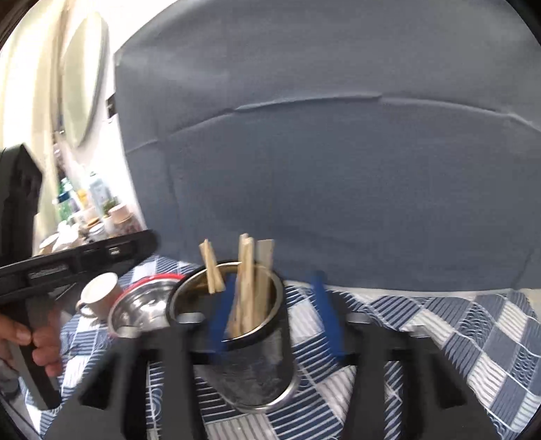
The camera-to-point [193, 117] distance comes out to 12.8 inches.
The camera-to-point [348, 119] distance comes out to 9.5 inches.
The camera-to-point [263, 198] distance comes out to 13.5 inches.
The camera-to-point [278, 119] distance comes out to 10.9 inches.
